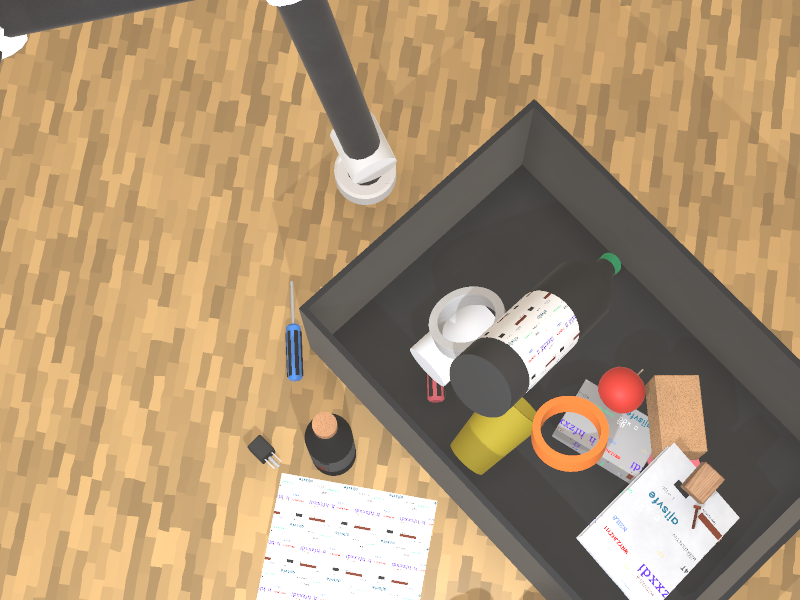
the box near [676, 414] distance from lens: 1.9 m
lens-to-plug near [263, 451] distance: 2.0 m
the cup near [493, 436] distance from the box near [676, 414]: 0.2 m
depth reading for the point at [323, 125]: 2.2 m
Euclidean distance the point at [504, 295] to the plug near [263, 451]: 0.4 m
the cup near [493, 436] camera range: 2.0 m
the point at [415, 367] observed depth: 2.1 m
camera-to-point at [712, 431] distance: 2.1 m
